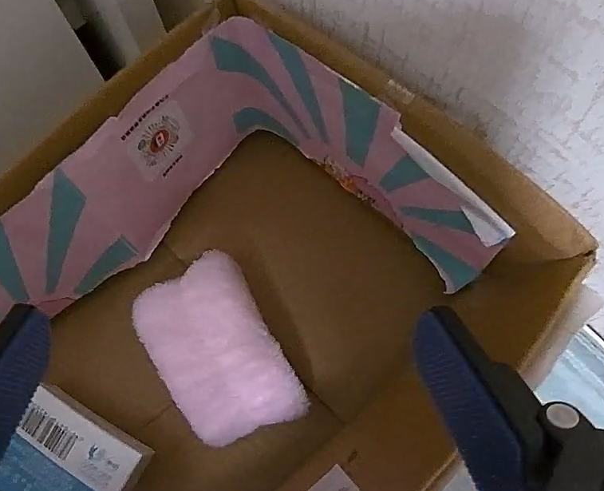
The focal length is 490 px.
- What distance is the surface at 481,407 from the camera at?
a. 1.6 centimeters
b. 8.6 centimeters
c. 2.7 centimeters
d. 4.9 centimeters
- b
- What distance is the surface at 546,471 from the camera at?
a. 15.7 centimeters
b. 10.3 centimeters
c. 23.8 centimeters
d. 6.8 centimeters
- d
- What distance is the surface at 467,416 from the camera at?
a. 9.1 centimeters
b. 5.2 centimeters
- a
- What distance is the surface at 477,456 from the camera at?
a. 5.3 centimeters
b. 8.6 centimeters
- b
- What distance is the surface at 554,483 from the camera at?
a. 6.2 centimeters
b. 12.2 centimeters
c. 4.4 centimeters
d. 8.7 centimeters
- a
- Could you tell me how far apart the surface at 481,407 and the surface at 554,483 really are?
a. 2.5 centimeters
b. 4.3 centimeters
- a
